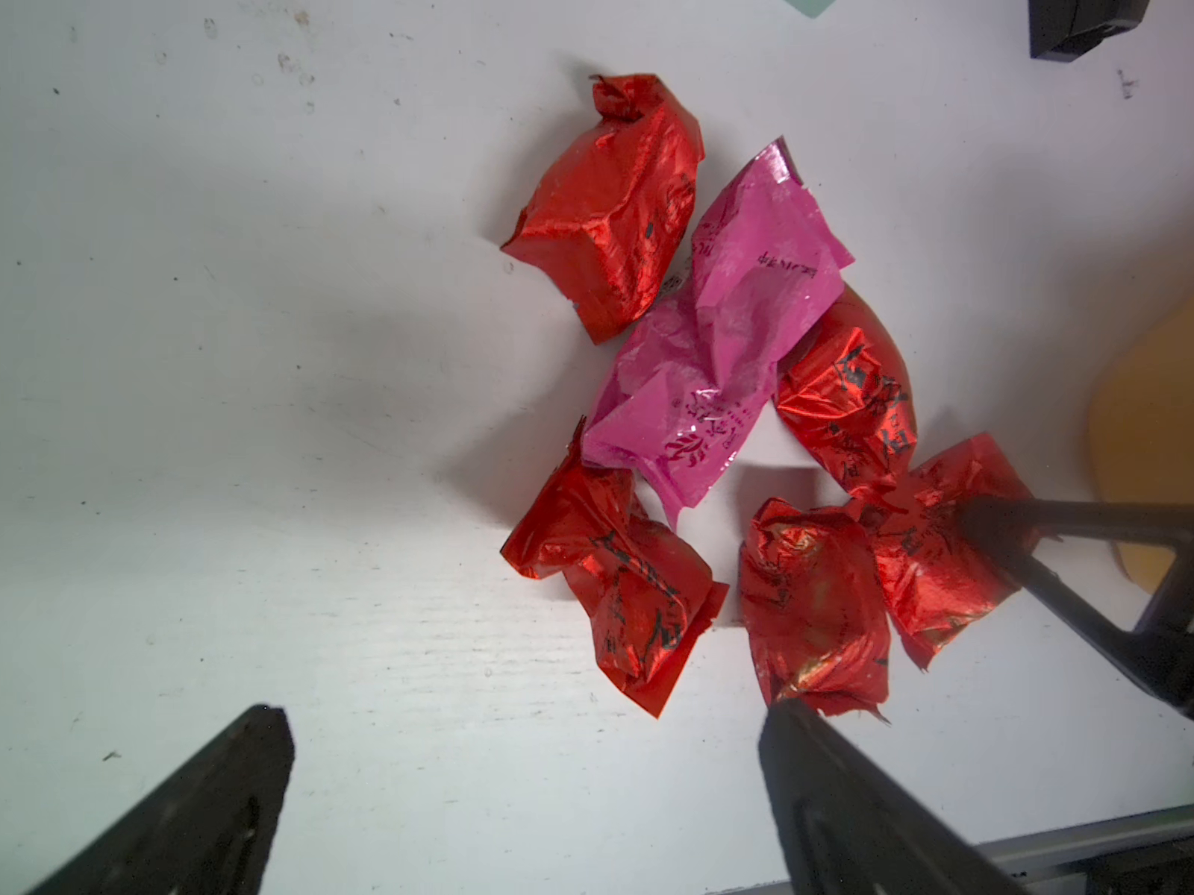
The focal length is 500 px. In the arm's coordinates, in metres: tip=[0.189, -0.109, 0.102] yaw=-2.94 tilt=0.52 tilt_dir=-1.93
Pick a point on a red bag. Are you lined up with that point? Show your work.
Red bag: at (816, 605)
Going straight down, the gripper lands at: (459, 579)
Gap right in the picture ≈ 0.131 m
Gap up in the picture ≈ -0.013 m
Picture right, in the arm's axes = (cos(yaw), sin(yaw)) = (cos(-2.94), sin(-2.94)) = (-0.980, -0.200)
Picture up, in the arm's axes = (-sin(yaw), cos(yaw)) = (0.200, -0.980)
Move = gap right × picture right + gap up × picture up = 0.131 × (-0.980, -0.200) + (-0.013) × (0.200, -0.980) = (-0.131, -0.013) m
New position = tip + move = (0.189, -0.109) + (-0.131, -0.013) = (0.058, -0.122) m
Distance to move = √((-0.131)² + (-0.013)²) = 0.132 m
Lined up (within 0.02 m)? 0.132 ≥ 0.02, so no
